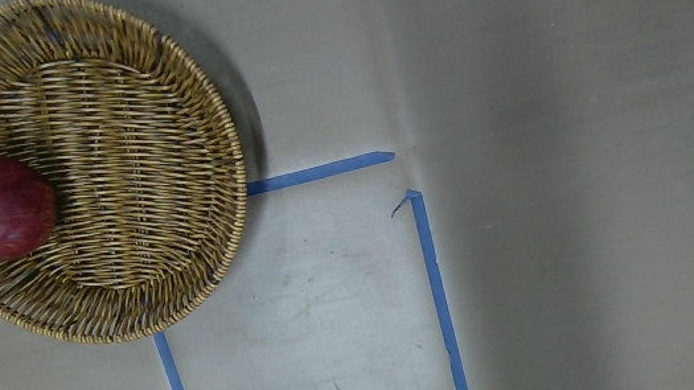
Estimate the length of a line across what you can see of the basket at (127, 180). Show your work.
True size ≈ 24.4 cm
Edge pixels: (113, 8), (113, 341)
Apparent size = 341 − 8 = 333 px
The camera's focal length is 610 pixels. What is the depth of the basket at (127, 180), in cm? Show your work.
Distance = focal length × true size / apparent size = 610 × 24.4 / 333 = 44.7 cm
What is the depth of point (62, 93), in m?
0.457
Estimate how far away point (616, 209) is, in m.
0.482
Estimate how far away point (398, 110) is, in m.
0.466
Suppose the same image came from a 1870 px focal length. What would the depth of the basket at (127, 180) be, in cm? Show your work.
Distance = focal length × true size / apparent size = 1870 × 24.4 / 333 = 137.0 cm
